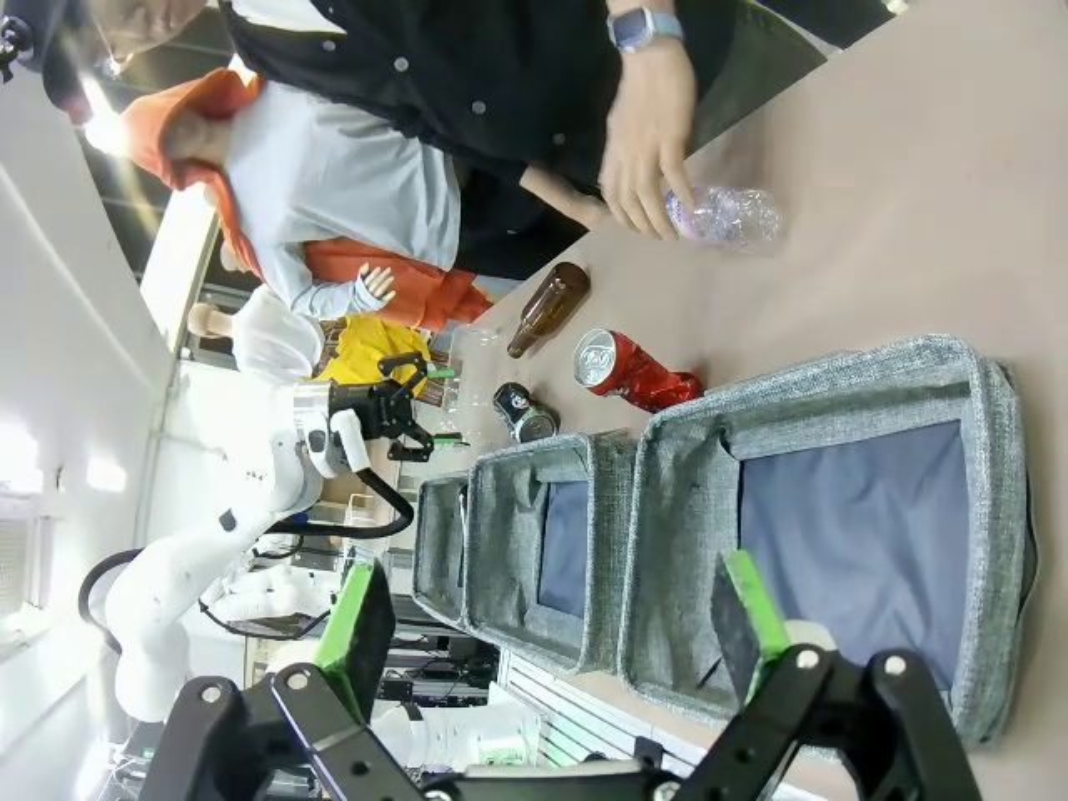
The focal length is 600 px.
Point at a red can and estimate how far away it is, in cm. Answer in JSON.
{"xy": [613, 366], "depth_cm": 48.1}
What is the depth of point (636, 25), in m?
0.432
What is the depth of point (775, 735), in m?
0.085
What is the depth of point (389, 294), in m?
1.266
